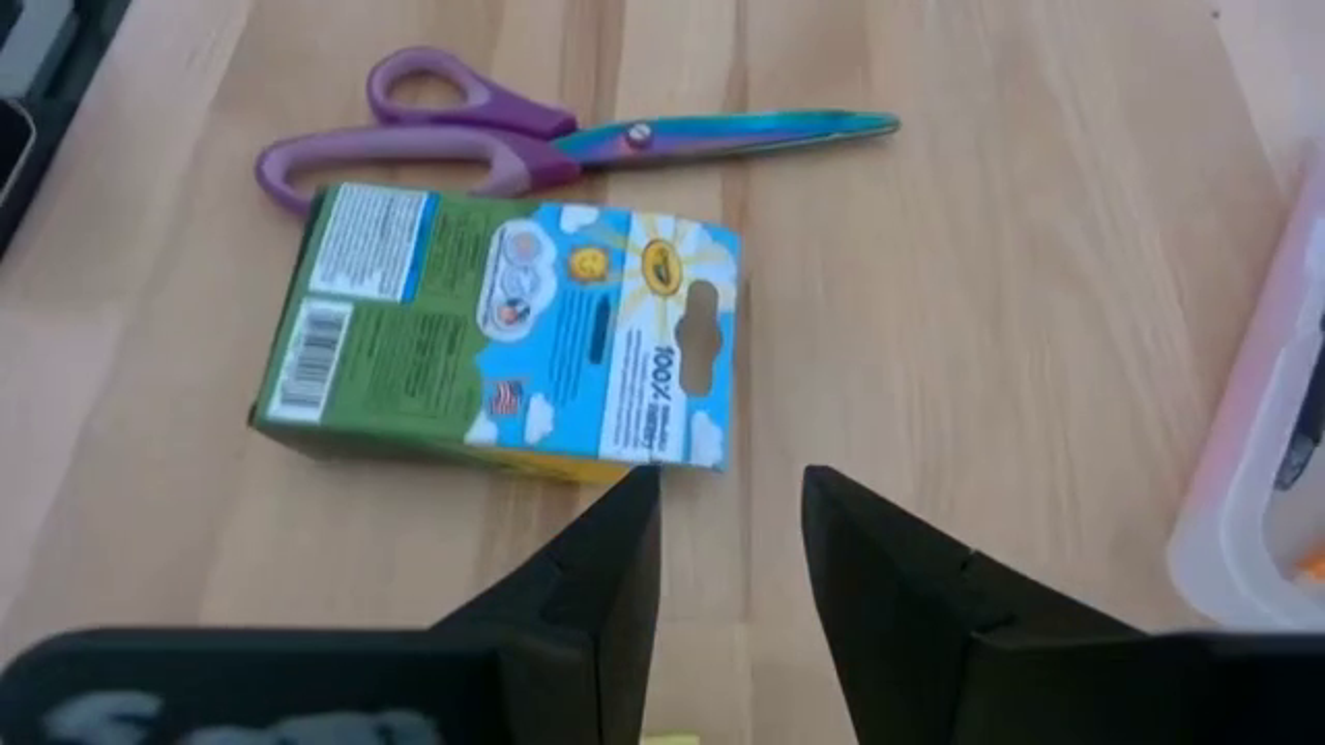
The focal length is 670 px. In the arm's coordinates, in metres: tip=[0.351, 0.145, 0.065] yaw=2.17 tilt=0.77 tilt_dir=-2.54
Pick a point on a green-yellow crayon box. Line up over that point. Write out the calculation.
Green-yellow crayon box: pixel (508, 330)
Where the gripper would land: (705, 560)
Error right in the image ≈ -0.051 m
Error up in the image ≈ 0.053 m
Image right, in the arm's axes = (cos(yaw), sin(yaw)) = (cos(2.17), sin(2.17)) = (-0.564, 0.826)
Image up, in the arm's axes = (-sin(yaw), cos(yaw)) = (-0.826, -0.564)
Move = error right × image right + error up × image up = -0.051 × (-0.564, 0.826) + 0.053 × (-0.826, -0.564) = (-0.015, -0.072) m
New position = tip + move = (0.351, 0.145) + (-0.015, -0.072) = (0.336, 0.073) m
Length of the move = √((-0.015)² + (-0.072)²) = 0.074 m
Lined up to begin with (within 0.02 m)? 0.074 ≥ 0.02, so no
